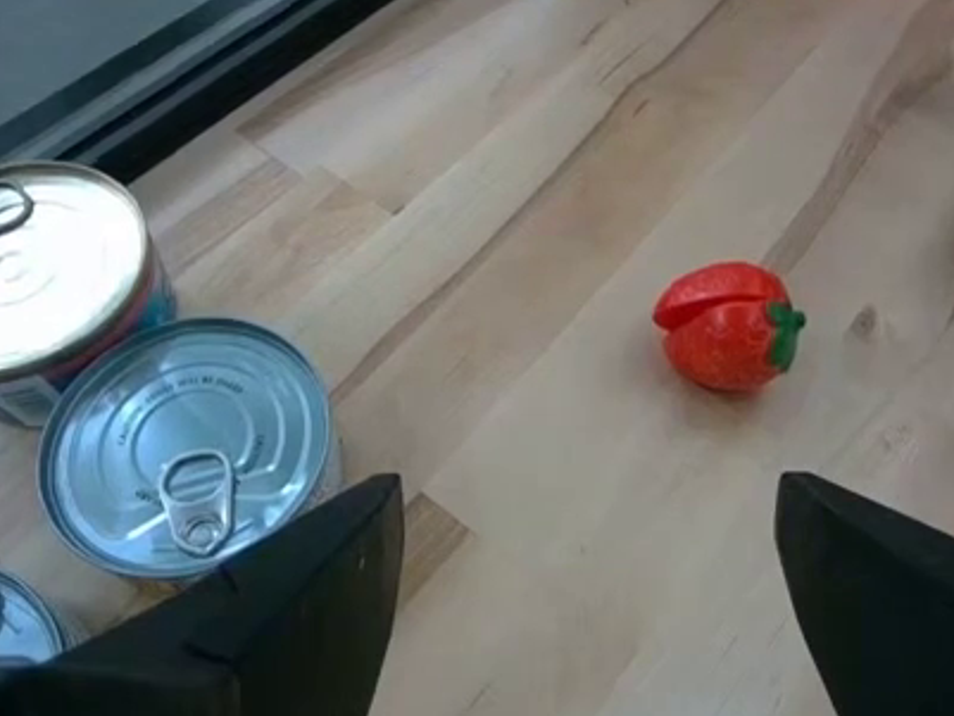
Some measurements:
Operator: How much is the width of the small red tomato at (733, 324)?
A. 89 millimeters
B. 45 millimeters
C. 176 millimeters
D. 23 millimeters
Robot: B
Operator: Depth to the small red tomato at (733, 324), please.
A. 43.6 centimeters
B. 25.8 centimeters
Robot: B
